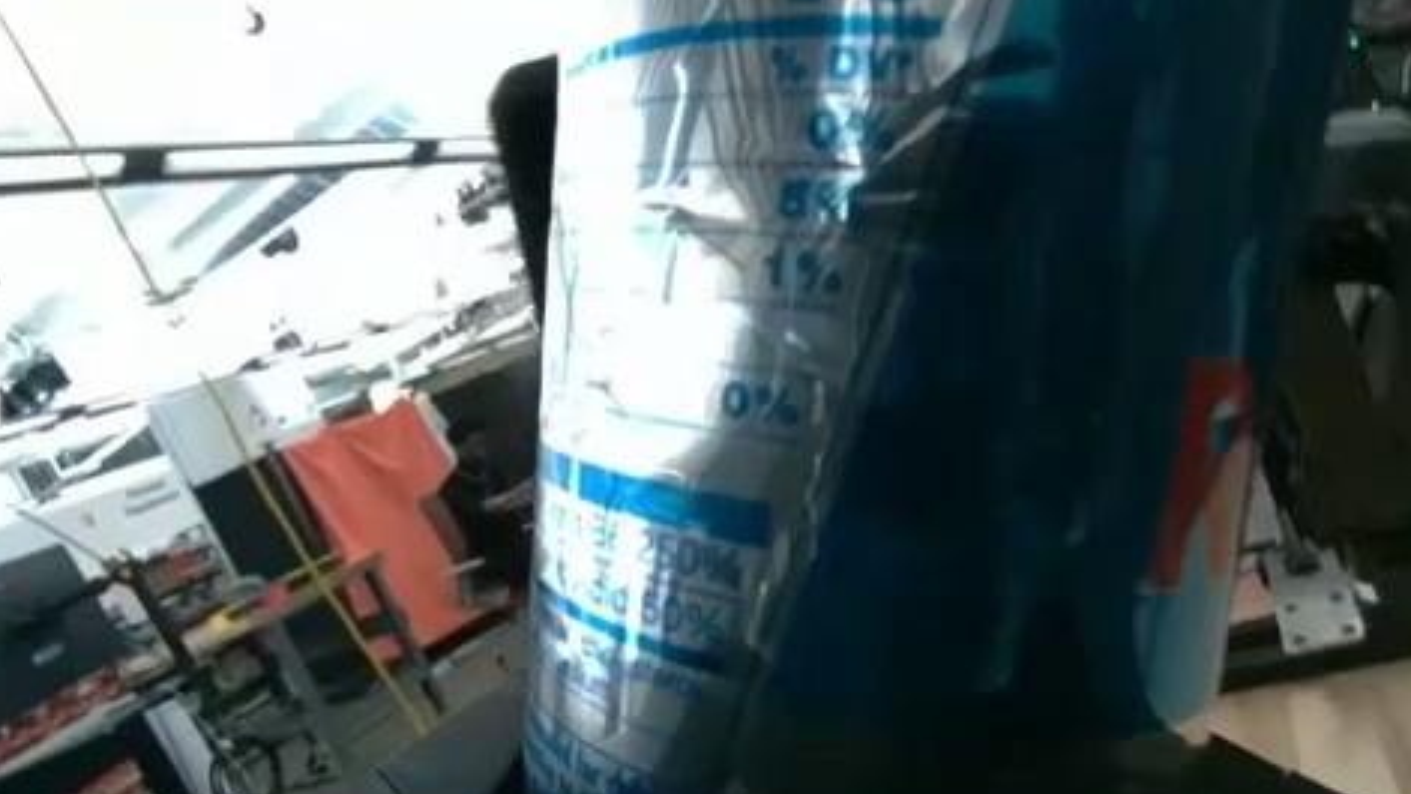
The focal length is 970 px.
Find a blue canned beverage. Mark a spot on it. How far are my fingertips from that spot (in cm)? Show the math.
Where the fingertips would meet: at (799, 691), depth ≈ 11.0 cm
Blue canned beverage: at (930, 184), depth ≈ 6.3 cm
Ahead = object depth − fingertip depth = 6.3 − 11.0 = -4.7 cm
Right of the fingertips ≈ 0.4 cm
Down from the fingertips ≈ -4.1 cm
Total distance = √(ahead² + right² + down²) = √((-4.7)² + 0.4² + (-4.1)²) = 6.2 cm
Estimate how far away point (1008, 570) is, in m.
0.07
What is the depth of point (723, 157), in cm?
6.6
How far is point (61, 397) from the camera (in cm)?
431.6
